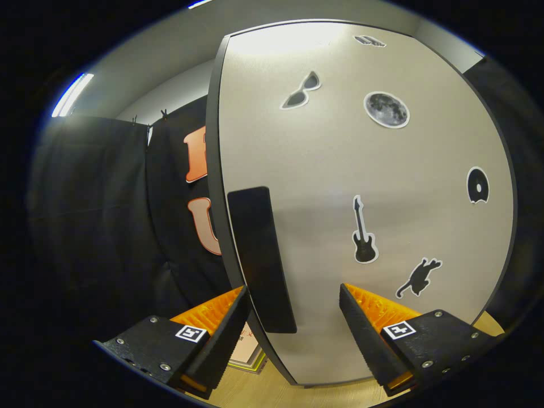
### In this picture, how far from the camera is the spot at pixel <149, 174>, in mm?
about 869 millimeters

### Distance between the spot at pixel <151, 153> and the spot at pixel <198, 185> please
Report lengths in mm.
about 473 millimeters

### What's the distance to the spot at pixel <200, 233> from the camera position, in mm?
about 769 millimeters

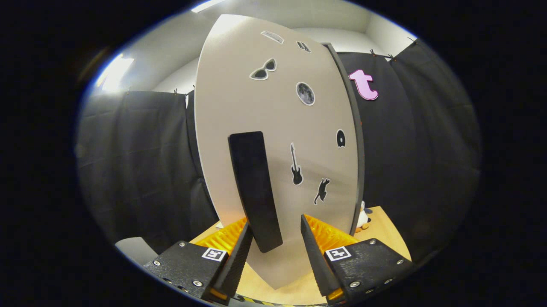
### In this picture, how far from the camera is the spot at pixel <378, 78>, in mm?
about 561 millimeters

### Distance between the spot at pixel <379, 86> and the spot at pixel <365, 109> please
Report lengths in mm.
about 234 millimeters

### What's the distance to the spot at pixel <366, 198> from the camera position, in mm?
about 734 millimeters

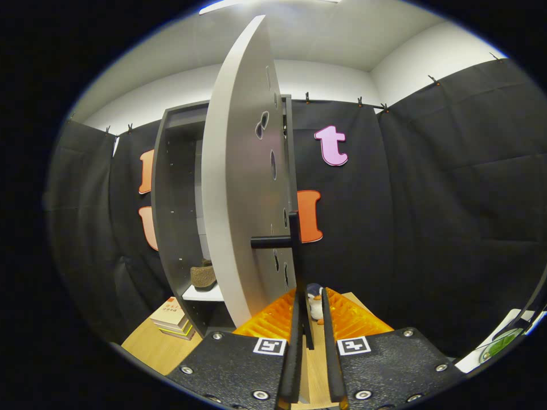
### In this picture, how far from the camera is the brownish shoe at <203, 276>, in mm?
about 460 millimeters

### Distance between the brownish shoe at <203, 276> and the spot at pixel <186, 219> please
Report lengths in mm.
about 236 millimeters

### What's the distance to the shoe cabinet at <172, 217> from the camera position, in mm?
about 496 millimeters

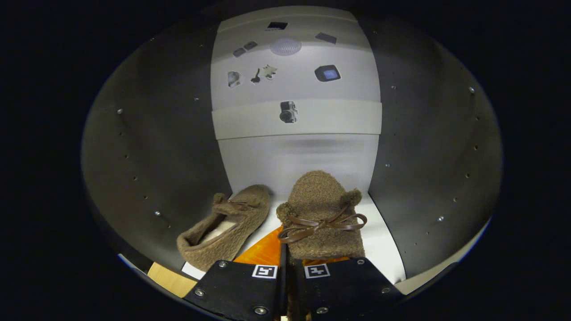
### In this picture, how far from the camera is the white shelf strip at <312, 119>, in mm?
about 255 millimeters

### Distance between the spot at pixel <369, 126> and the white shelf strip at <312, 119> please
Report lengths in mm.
about 114 millimeters

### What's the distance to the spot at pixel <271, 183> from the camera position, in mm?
about 330 millimeters

